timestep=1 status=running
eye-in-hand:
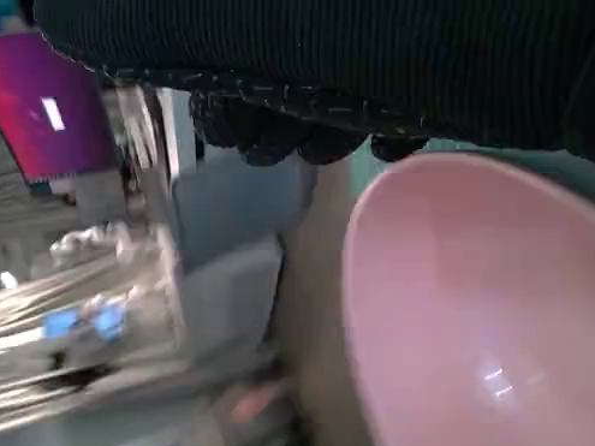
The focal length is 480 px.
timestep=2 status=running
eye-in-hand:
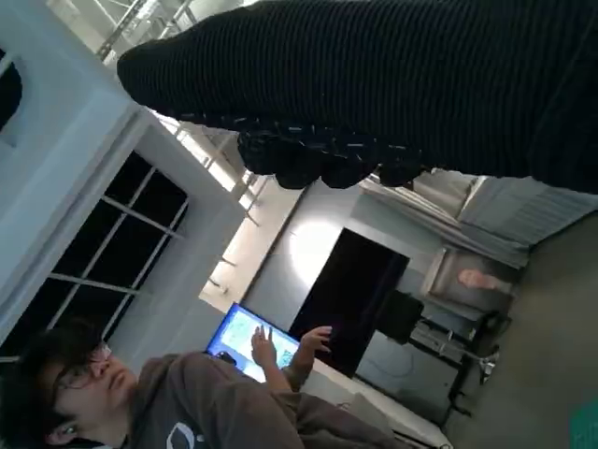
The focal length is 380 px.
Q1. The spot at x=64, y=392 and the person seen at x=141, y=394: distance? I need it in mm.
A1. 119 mm

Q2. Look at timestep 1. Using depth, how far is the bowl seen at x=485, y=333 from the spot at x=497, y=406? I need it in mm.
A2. 40 mm

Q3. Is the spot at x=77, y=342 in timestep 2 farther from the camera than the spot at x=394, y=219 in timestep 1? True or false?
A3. true

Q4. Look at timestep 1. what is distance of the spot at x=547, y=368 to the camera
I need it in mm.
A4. 246 mm

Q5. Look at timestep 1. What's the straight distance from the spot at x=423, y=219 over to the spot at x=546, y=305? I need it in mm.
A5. 68 mm

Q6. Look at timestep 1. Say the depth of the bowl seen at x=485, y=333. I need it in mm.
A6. 271 mm

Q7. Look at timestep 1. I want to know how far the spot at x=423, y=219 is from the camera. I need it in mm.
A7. 246 mm

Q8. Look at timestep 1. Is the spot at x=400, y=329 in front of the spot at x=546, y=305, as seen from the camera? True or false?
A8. false

